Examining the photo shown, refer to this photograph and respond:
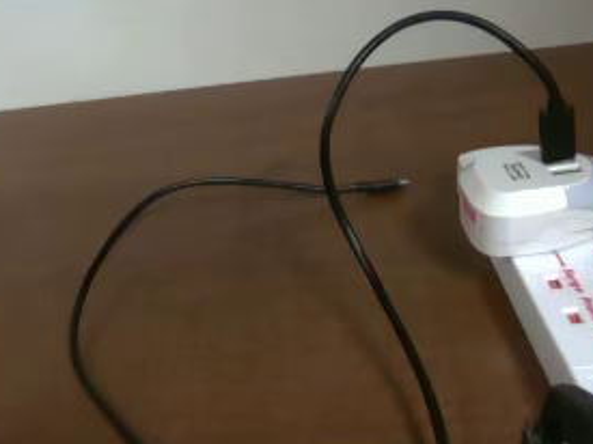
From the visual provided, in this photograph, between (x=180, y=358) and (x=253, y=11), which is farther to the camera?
(x=253, y=11)

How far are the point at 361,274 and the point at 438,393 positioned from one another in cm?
8.8

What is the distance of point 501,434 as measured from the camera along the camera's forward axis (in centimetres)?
30.3

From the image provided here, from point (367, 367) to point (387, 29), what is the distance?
1.010 feet

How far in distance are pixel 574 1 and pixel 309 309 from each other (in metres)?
0.399

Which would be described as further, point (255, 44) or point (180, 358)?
point (255, 44)

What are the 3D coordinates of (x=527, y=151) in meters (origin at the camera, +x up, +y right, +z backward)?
(0.037, 0.115, -0.371)

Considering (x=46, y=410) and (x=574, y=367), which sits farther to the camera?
(x=46, y=410)

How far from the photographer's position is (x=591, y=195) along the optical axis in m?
0.348

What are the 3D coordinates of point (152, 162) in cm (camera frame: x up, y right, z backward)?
(4.4, -10.8, -51.0)

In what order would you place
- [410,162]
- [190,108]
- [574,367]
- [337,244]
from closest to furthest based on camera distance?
[574,367], [337,244], [410,162], [190,108]

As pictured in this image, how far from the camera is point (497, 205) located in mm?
347

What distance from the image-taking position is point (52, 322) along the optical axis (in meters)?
0.374

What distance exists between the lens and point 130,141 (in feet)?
1.782

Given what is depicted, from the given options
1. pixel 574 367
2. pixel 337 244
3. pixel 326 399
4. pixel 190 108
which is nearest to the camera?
pixel 574 367

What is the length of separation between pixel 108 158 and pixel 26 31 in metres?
0.159

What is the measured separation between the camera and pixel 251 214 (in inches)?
17.59

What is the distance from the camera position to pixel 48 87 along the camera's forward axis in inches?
23.87

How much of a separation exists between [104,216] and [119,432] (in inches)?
7.09

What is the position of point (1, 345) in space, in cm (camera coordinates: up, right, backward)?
(-6.6, -15.7, -36.0)

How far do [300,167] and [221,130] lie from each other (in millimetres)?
88

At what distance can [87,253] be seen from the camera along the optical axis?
423mm

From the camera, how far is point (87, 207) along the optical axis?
0.466 metres
